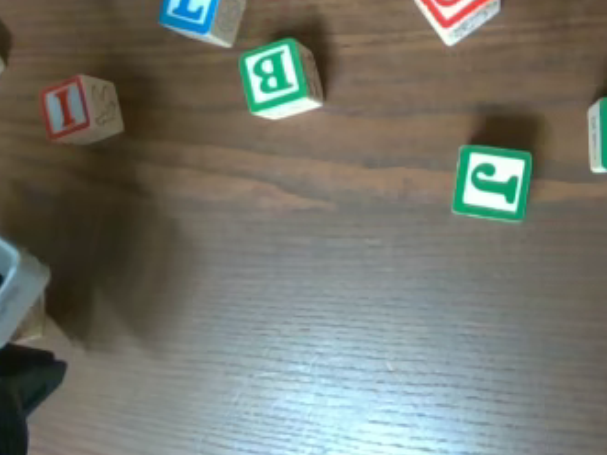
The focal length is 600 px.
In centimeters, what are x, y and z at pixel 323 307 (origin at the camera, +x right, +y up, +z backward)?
(1.1, -4.1, -31.3)

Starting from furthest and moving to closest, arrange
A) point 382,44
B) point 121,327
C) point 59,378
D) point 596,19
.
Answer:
1. point 121,327
2. point 59,378
3. point 382,44
4. point 596,19

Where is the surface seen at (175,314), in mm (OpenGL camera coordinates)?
(-73, -49, -341)

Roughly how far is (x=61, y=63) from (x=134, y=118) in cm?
6.2

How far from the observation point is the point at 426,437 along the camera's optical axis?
30.1 cm

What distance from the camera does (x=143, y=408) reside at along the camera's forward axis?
35.1 cm

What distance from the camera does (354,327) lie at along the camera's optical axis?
12.16 inches

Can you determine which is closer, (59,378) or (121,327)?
(59,378)

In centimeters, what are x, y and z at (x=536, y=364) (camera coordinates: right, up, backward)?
(11.0, -6.4, -28.3)

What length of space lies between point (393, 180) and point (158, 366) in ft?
0.561

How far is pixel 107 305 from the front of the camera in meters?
0.354

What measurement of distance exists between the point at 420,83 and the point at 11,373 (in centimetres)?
24.5

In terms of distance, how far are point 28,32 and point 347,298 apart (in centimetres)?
25.4

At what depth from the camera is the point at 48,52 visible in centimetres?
35.6

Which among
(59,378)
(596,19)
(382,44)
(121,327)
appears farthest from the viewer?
(121,327)

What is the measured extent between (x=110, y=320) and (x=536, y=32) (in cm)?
27.8

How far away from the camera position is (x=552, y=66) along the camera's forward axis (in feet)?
0.891

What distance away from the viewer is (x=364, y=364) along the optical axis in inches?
12.14

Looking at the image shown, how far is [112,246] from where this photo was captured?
0.350m

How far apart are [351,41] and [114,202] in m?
0.164

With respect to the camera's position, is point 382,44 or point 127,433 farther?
point 127,433

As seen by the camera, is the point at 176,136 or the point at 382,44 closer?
the point at 382,44

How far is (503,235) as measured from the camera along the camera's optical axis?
28.4 centimetres
